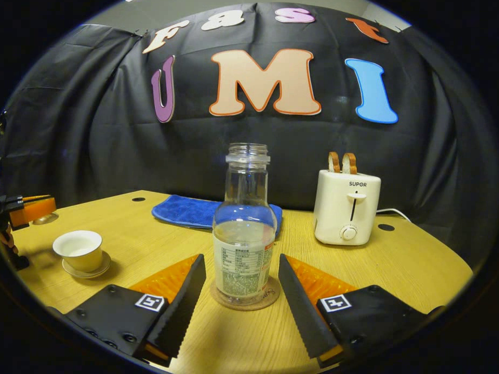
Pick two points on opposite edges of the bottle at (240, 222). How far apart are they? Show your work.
True size ≈ 5.7 cm
Opposite edges: (213, 219), (276, 228)
Apparent size = √((276 - 213)² + (228 - 219)²) = 64 px
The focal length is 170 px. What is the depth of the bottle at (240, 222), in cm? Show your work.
Distance = focal length × true size / apparent size = 170 × 5.7 / 64 = 15.1 cm
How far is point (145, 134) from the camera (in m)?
0.72
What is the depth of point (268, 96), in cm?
51.8
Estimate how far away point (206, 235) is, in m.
0.37
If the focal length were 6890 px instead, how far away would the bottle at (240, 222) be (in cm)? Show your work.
Distance = focal length × true size / apparent size = 6890 × 5.7 / 64 = 613.6 cm
